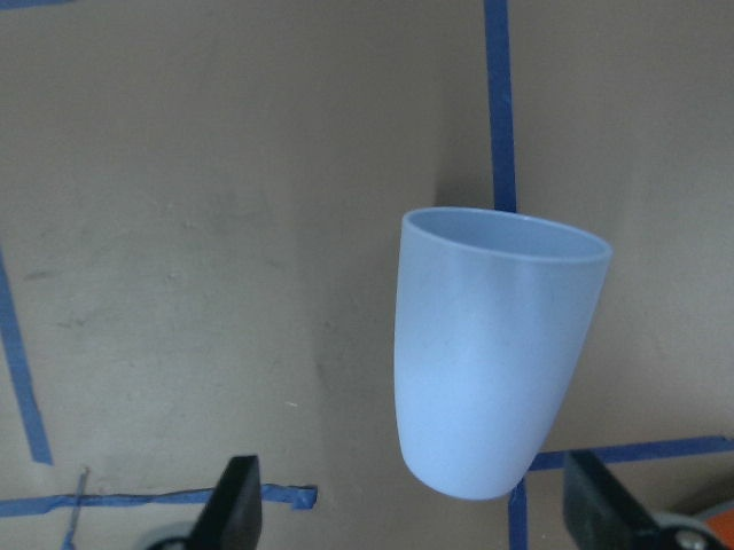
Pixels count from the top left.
Query: In which lateral direction, left or right, does the cup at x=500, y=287 sit relative to the gripper?
Result: right
Query: camera image wise should i go up or down to be aiming at the cup
Result: up
Query: Question for the scene: gripper goes 5 centimetres ahead in its facing direction — is the cup still beyond it? (Y/N)
Result: N.
